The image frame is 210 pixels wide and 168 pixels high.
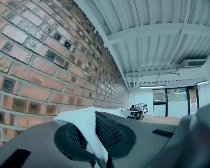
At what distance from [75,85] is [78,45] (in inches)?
11.30

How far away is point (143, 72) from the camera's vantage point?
7.358ft

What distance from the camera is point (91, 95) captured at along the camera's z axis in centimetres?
52.3

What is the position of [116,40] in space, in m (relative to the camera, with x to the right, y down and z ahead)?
(0.246, -0.794, 1.098)

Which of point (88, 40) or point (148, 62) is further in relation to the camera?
point (148, 62)

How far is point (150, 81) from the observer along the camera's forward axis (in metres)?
3.530

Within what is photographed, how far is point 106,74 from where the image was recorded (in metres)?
0.843

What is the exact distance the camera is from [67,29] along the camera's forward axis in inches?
11.49

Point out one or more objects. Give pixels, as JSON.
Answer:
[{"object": "cloth", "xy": [83, 124]}]

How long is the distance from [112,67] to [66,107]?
922 millimetres

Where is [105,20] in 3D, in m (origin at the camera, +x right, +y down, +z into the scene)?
(0.054, -1.092, 0.863)

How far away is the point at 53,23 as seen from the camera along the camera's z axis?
20.0 cm

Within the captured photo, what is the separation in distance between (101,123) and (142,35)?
141.0 centimetres

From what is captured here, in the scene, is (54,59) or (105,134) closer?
(105,134)

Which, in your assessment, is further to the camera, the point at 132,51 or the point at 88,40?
the point at 132,51

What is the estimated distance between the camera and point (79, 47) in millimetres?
401

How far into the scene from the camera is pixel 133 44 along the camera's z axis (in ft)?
4.464

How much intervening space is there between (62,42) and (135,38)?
48.80 inches
